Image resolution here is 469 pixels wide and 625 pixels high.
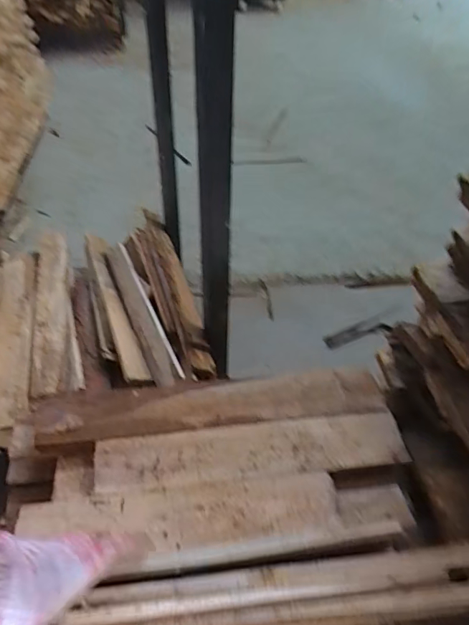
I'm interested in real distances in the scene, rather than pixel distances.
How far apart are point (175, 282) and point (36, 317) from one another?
1.142ft

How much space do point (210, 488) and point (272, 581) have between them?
146 mm

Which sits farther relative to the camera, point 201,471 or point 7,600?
point 201,471

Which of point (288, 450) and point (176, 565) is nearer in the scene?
point (176, 565)

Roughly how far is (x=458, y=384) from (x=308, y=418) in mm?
184

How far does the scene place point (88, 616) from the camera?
0.372m

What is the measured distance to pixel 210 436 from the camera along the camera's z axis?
22.29 inches

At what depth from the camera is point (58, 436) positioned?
0.563 m

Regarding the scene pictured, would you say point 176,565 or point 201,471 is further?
point 201,471

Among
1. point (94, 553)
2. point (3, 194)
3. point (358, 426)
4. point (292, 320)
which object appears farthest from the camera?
point (3, 194)

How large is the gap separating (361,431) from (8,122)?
1.945 metres

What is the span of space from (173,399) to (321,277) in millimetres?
1195

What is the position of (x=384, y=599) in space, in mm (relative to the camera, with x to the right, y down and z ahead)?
(126, 243, 386)

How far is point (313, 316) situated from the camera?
5.171 ft

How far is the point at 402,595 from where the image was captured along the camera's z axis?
38.8 centimetres

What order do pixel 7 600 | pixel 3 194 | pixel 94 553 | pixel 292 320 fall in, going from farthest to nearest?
pixel 3 194
pixel 292 320
pixel 94 553
pixel 7 600

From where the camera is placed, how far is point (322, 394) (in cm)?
60.3

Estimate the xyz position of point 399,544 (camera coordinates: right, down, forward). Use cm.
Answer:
(15.0, 21.0, 41.3)

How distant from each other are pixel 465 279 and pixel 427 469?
0.755 feet

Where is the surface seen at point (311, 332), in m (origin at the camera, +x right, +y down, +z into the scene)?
(0.259, 0.066, 1.531)

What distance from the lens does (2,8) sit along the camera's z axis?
2168 millimetres

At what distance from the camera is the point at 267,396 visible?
0.606m

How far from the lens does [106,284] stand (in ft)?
4.021
